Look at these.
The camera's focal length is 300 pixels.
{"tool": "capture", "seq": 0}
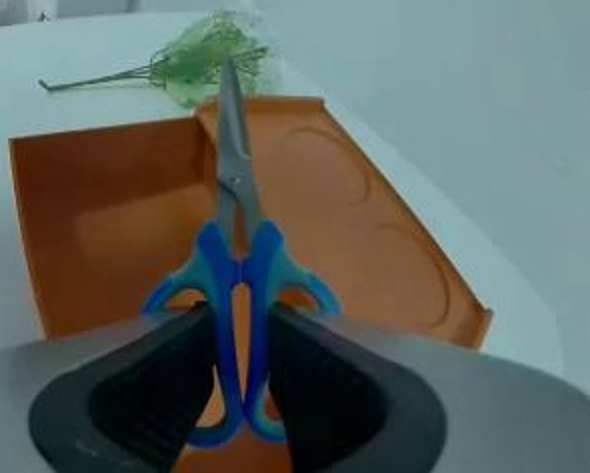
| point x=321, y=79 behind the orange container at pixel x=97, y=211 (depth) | 47.3 centimetres. |
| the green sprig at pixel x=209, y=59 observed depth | 25.6 centimetres. |
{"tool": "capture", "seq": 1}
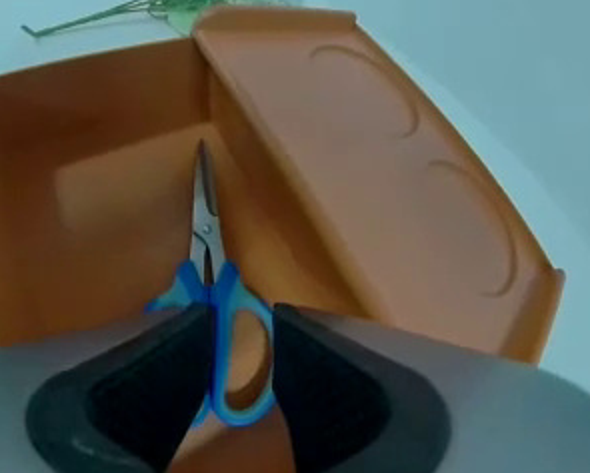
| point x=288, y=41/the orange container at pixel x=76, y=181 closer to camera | The orange container at pixel x=76, y=181. |
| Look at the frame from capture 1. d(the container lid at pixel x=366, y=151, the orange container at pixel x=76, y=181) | 15.0 centimetres. |
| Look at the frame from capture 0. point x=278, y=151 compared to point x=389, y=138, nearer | Point x=278, y=151. |
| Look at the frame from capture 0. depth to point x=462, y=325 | 21.8 centimetres. |
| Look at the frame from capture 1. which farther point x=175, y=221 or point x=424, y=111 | Point x=424, y=111. |
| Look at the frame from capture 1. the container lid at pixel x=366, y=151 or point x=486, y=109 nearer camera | The container lid at pixel x=366, y=151. |
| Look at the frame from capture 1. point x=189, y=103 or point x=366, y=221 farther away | Point x=189, y=103. |
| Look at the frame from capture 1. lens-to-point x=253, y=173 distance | 16.3 centimetres. |
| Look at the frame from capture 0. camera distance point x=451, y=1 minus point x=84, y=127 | 25.0 centimetres. |
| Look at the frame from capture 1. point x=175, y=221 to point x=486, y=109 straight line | 52.0 centimetres. |
